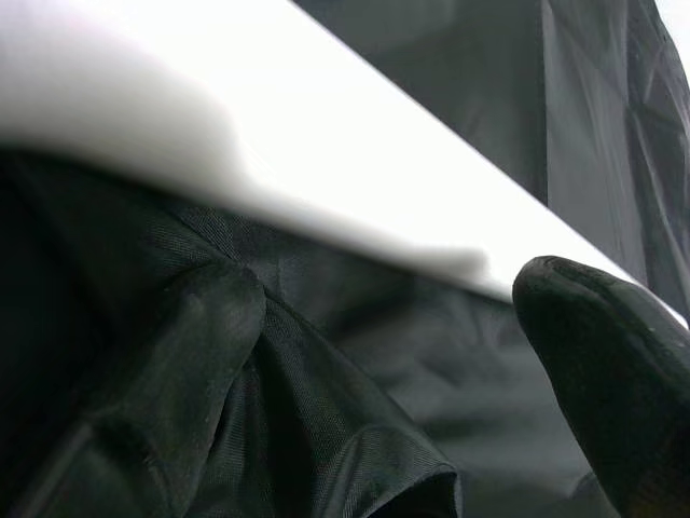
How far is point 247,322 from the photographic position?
0.087 metres

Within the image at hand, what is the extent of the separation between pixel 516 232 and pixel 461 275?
0.023 m

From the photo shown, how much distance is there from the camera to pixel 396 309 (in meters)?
0.128

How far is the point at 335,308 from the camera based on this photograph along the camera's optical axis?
0.119 meters

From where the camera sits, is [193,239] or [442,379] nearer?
[193,239]

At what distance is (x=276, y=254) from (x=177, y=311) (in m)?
0.053

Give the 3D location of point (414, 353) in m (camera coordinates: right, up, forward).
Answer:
(0.020, -0.029, 0.130)

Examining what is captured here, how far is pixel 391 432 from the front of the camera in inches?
3.91

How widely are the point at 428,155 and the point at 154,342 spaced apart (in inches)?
2.82

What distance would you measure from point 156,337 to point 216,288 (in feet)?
0.058

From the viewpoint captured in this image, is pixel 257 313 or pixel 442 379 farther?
pixel 442 379

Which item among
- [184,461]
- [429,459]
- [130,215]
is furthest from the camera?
[429,459]

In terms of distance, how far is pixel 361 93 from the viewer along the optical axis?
0.089 meters

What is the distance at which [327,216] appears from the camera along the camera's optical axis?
104mm

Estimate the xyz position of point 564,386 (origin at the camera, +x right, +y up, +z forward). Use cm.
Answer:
(4.1, -2.4, 8.2)

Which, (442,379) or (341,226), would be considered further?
(442,379)

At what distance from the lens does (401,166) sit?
0.098m

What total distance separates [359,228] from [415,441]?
5.3cm

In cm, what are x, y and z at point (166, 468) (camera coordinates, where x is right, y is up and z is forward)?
(-2.6, -3.0, 6.2)

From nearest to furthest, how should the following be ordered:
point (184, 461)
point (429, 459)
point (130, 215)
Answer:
point (184, 461) → point (130, 215) → point (429, 459)

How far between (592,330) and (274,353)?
0.210 ft

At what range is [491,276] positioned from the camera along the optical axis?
12.3 cm

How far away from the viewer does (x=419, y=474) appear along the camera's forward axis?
0.351 feet
